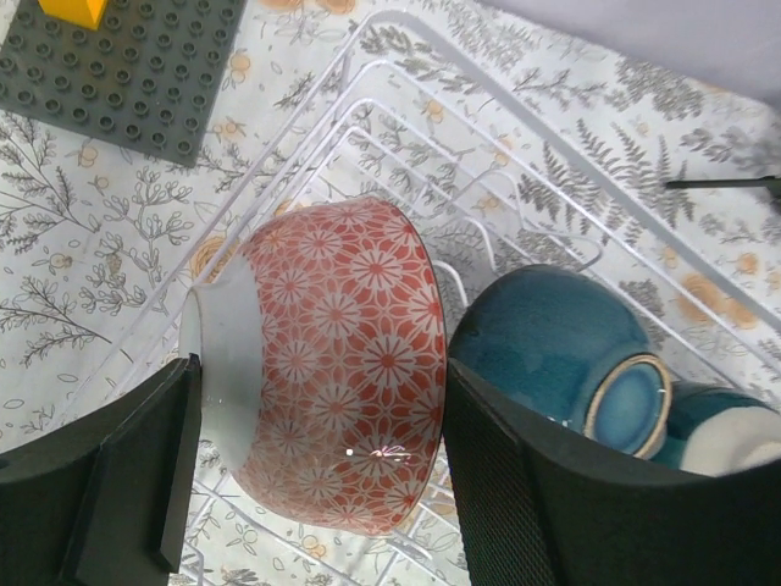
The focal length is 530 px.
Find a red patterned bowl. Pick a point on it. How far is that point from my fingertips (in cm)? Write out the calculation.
Where the fingertips would meet: pixel (320, 365), depth ≈ 14.9 cm
Red patterned bowl: pixel (313, 329), depth ≈ 12.7 cm
Ahead = object depth - fingertip depth = 12.7 - 14.9 = -2.2 cm
Right of the fingertips ≈ -0.2 cm
Down from the fingertips ≈ -1.1 cm
Total distance = √(ahead² + right² + down²) = √((-2.2)² + (-0.2)² + (-1.1)²) = 2.5 cm
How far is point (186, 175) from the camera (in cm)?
33.4
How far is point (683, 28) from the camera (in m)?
0.376
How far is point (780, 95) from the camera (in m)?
0.425
